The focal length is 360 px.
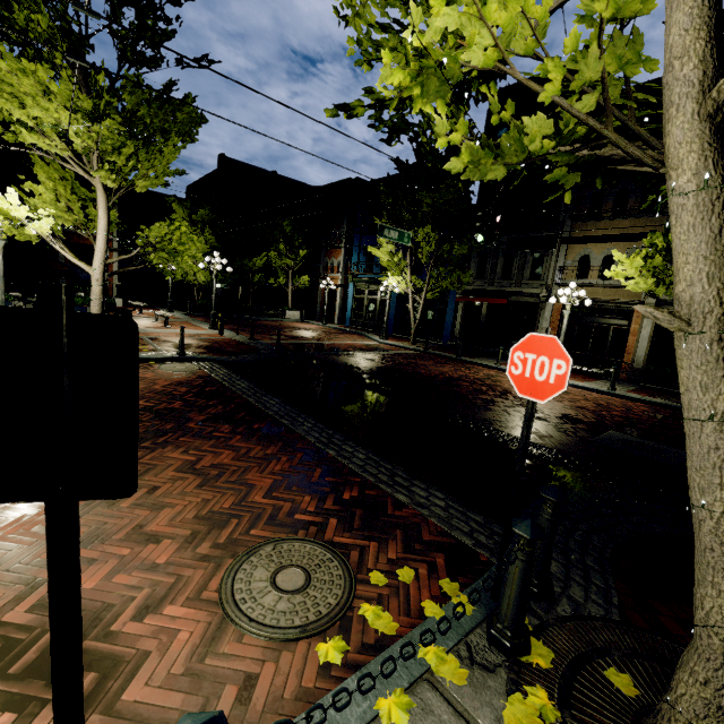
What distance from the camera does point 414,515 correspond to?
13.1 feet

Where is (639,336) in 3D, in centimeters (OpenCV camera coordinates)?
(1172, -107, 1527)

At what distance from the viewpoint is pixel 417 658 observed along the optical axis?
2.20 meters

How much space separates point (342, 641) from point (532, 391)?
6.89 feet

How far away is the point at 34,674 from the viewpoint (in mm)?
2037

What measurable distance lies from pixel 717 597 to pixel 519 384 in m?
1.37

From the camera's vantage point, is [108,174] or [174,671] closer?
[174,671]

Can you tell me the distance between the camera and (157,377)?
848cm

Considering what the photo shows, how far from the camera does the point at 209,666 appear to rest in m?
2.18

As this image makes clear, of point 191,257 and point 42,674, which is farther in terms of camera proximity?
point 191,257

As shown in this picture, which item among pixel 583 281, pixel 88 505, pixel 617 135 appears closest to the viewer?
pixel 617 135

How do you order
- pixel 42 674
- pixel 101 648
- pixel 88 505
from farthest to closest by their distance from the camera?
pixel 88 505 → pixel 101 648 → pixel 42 674

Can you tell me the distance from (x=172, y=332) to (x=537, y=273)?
58.2 feet

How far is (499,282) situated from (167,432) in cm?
1902

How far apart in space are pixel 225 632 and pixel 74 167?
1115cm

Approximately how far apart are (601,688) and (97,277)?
40.1ft

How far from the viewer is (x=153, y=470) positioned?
14.3 ft

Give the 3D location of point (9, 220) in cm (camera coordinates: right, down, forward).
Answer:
(-821, -331, 844)

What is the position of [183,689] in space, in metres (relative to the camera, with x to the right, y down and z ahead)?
(-1.01, 1.85, 2.04)

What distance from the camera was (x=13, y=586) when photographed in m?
2.58

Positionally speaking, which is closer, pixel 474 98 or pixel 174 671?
pixel 174 671

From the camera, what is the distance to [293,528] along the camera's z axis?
3545 mm

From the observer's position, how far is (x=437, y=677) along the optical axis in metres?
2.12
